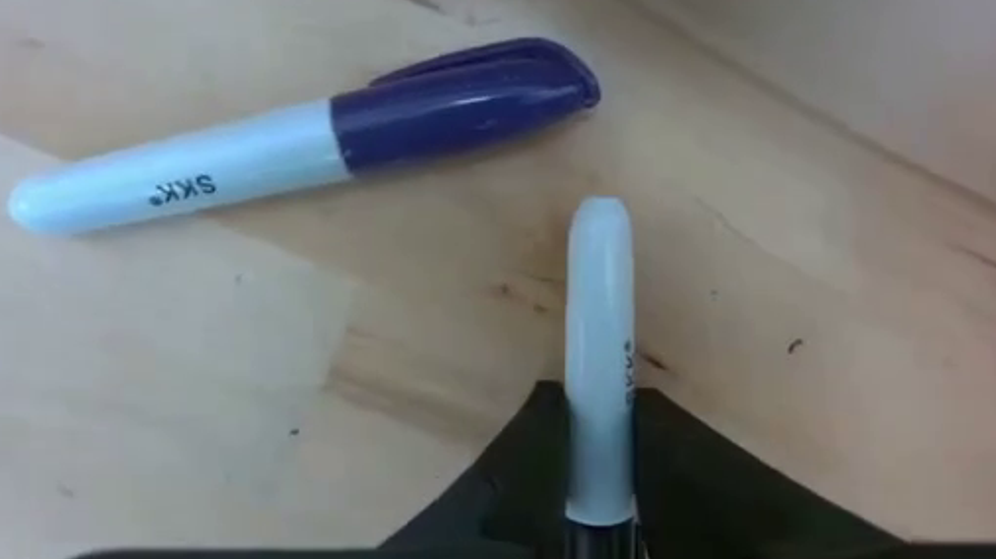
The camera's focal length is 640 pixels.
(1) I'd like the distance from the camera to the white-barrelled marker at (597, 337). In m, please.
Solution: That's 0.090m.
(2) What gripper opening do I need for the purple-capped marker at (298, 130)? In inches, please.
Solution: I'd put it at 0.4in.
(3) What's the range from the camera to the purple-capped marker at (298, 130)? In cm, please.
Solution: That's 8.7cm.
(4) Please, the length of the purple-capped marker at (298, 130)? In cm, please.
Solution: It measures roughly 8.5cm.
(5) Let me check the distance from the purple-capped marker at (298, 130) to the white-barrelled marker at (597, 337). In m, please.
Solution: Looks like 0.050m.
